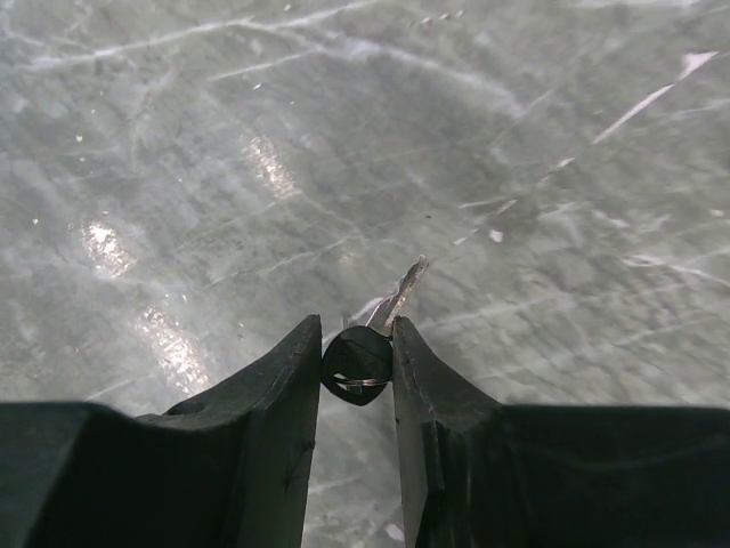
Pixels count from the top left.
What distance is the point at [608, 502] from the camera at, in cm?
3 centimeters
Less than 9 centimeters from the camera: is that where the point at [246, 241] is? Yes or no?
no
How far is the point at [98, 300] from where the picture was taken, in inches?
8 inches
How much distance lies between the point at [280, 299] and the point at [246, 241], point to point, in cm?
3 centimeters
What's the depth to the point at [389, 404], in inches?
8 inches
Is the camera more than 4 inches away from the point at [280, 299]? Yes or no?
yes
